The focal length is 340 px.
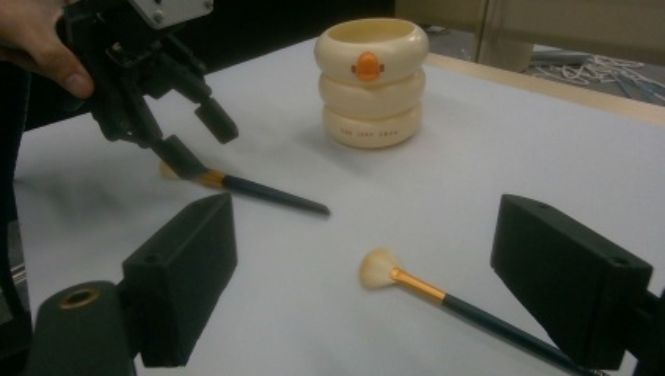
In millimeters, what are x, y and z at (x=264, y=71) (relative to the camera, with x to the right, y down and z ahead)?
(-103, -178, 519)

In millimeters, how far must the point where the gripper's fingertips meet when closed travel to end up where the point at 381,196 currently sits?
167

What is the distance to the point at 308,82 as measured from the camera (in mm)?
471

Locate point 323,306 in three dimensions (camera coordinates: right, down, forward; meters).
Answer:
(-0.005, 0.071, 0.204)

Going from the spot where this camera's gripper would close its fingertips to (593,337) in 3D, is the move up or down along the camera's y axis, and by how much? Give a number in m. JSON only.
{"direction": "down", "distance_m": 0.023}

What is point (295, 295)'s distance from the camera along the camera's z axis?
211mm

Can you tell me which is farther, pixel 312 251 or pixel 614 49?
pixel 614 49

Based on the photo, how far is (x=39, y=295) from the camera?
22.8 cm

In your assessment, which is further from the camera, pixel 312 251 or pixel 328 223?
pixel 328 223

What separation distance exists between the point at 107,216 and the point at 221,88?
10.08 inches

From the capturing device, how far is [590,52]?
1.307 metres

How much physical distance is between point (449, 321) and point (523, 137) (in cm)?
22.0

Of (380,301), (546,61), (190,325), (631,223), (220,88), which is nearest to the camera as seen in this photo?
(190,325)

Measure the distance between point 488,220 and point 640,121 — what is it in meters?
0.224

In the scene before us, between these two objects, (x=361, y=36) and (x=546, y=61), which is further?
(x=546, y=61)

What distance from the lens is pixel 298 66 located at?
0.524 meters

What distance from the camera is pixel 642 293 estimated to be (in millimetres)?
64

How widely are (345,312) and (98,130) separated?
0.386m

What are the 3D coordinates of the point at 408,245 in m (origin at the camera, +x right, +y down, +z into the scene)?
(0.053, 0.039, 0.235)

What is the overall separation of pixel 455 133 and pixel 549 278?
283 millimetres

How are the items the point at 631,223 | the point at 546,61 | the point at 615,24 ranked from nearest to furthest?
the point at 631,223 < the point at 615,24 < the point at 546,61

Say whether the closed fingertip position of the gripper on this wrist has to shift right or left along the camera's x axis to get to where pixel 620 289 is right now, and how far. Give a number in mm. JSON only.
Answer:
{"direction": "right", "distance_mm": 45}

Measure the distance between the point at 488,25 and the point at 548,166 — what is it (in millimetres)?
1491

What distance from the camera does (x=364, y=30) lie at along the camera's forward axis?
0.338m

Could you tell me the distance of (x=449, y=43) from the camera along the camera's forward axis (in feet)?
7.052

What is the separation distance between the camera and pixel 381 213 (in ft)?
0.857

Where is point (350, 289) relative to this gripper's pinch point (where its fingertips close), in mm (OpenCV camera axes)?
(3, 56, 100)
